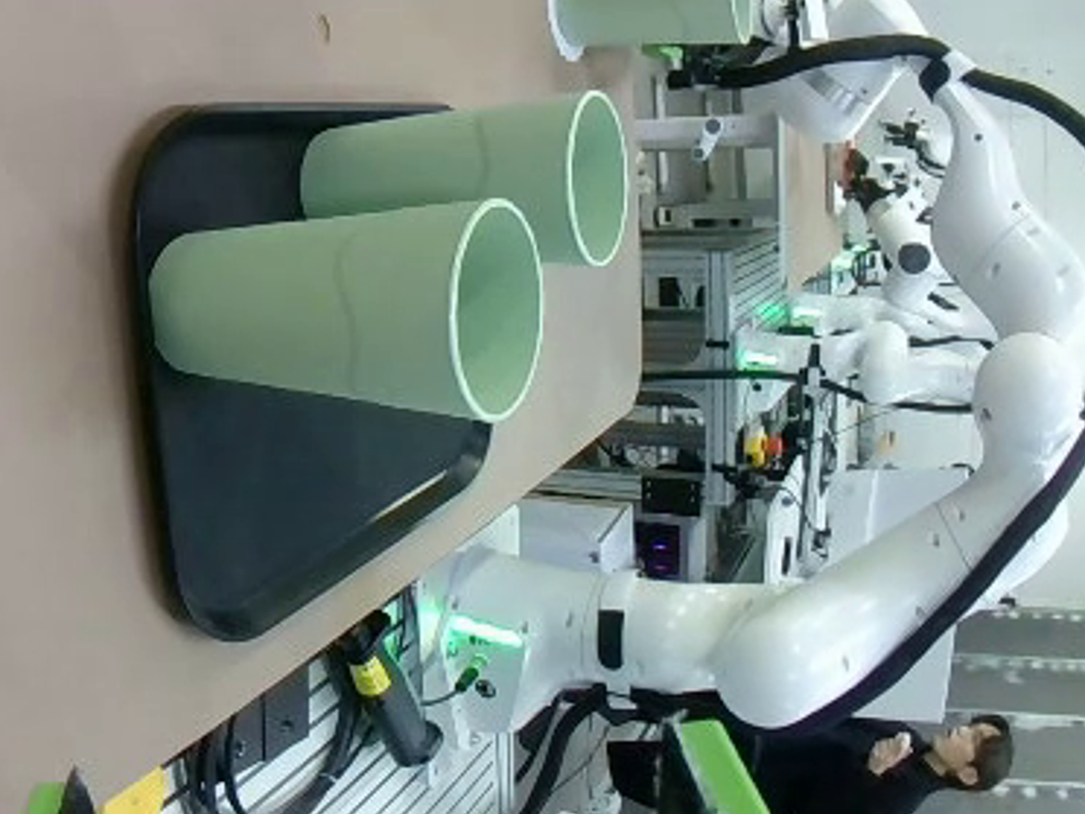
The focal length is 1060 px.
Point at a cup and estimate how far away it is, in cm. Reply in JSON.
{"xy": [549, 156], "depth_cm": 47.1}
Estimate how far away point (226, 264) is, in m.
0.438
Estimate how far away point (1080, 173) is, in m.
4.263
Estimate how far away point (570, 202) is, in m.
0.472
